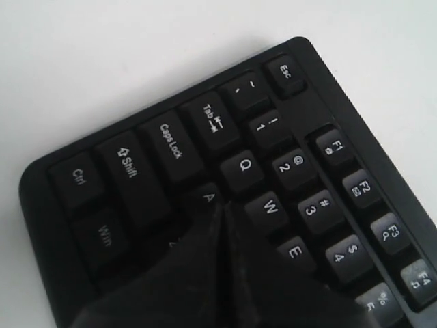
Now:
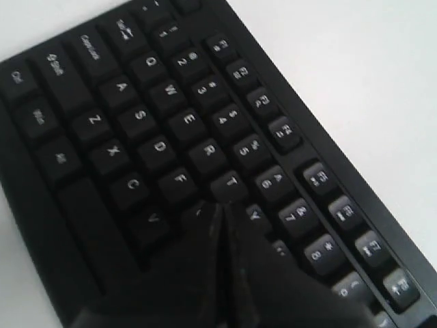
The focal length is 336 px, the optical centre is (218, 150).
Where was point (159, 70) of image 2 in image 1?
[255, 176]
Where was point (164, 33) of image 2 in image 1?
[262, 126]
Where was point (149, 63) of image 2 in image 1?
[243, 166]
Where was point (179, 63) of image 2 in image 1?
[281, 167]
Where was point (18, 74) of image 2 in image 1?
[81, 171]
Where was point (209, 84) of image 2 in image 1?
[319, 199]
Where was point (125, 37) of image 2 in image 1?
[214, 129]
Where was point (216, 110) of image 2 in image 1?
[328, 235]
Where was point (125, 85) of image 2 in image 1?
[213, 194]
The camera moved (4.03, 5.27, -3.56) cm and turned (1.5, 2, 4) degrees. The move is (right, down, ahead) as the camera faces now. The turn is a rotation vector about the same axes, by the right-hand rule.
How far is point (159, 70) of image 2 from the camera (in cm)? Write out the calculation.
In image 1: (255, 176)
Lens distortion: small
Without the rotation = (255, 176) rotated by (-1.5, -2, -4) degrees = (245, 183)
Disparity in y = 183 − 70 = 113 px
Pixels from centre = 183 − 150 = 33 px
Depth = (focal length × move down − pixels from centre × move ahead) / disparity = (336 × 5.27 − 33 × (-3.56)) / 113 = (1770.72 − (-117.48)) / 113 = 1888.2 / 113 = 16.7 cm
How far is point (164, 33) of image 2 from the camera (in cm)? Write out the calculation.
In image 1: (262, 126)
Lens distortion: small
Without the rotation = (262, 126) rotated by (-1.5, -2, -4) degrees = (249, 132)
Disparity in y = 132 − 33 = 99 px
Pixels from centre = 132 − 150 = -18 px
Depth = (focal length × move down − pixels from centre × move ahead) / disparity = (336 × 5.27 − (-18) × (-3.56)) / 99 = (1770.72 − 64.08) / 99 = 1706.64 / 99 = 17.2 cm
